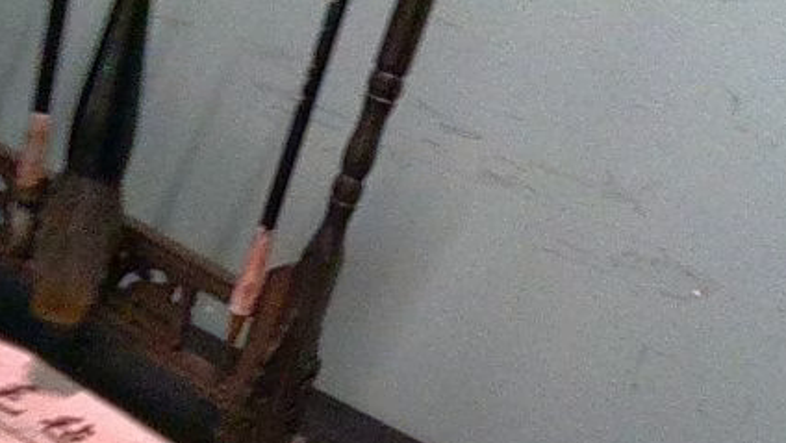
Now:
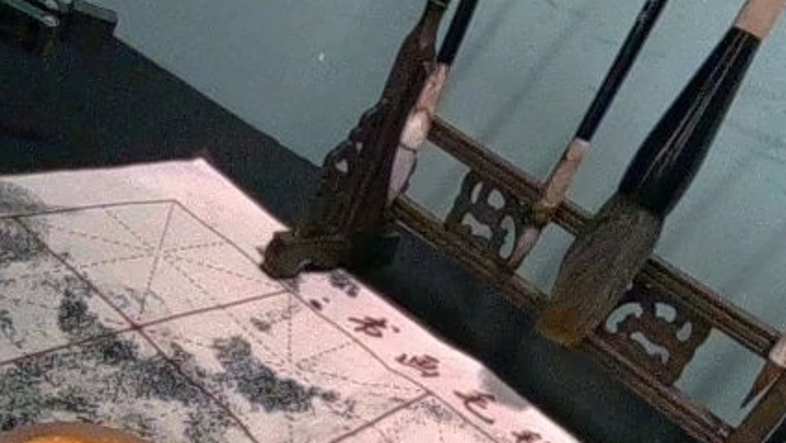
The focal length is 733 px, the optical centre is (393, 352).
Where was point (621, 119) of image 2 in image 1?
[171, 93]
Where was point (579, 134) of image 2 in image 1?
[34, 107]
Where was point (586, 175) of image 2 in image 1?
[151, 152]
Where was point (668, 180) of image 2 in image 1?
[104, 145]
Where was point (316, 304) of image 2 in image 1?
out of view
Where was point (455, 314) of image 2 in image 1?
[23, 308]
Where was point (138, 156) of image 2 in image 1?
out of view
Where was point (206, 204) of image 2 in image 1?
out of view
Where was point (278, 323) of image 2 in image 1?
out of view
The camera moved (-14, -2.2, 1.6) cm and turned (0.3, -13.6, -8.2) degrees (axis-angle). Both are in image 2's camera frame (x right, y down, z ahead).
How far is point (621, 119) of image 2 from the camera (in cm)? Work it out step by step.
Match in image 1: (171, 93)
Lens distortion: small
Without the rotation = (171, 93) rotated by (-0.3, 13.6, 8.2) degrees = (388, 91)
Parallax in x = 388 - 621 = -233 px
Pixels from centre = 388 - 393 = -5 px
Depth = (focal length * move right - pixels from centre * move ahead) / parallax = (733 * (-14) - (-5) * 1.6) / (-233) = (-10262 - (-8)) / (-233) = -10254 / (-233) = 44.0 cm
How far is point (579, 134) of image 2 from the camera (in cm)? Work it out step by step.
Match in image 1: (34, 107)
Lens distortion: small
Without the rotation = (34, 107) rotated by (-0.3, 13.6, 8.2) degrees = (265, 96)
Parallax in x = 265 - 579 = -314 px
Pixels from centre = 265 - 393 = -128 px
Depth = (focal length * move right - pixels from centre * move ahead) / parallax = (733 * (-14) - (-128) * 1.6) / (-314) = (-10262 - (-204.8)) / (-314) = -10057.2 / (-314) = 32.0 cm
